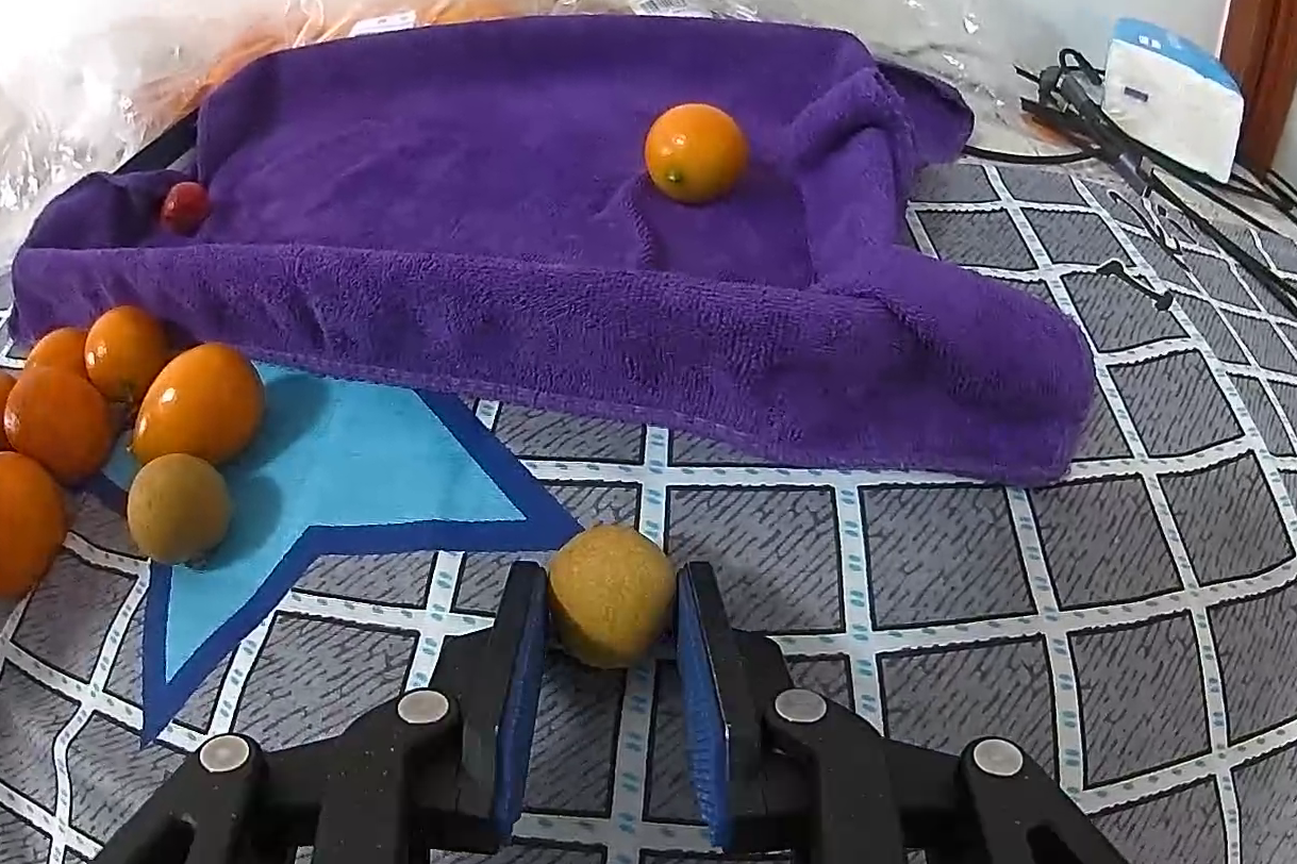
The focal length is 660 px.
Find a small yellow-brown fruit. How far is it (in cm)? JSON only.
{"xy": [610, 594], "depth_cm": 10.7}
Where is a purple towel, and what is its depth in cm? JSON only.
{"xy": [491, 202], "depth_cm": 21.7}
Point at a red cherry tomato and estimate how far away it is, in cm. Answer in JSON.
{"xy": [183, 205], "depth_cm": 22.5}
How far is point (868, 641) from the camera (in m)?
0.113
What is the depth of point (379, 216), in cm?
22.0
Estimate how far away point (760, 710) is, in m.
0.078
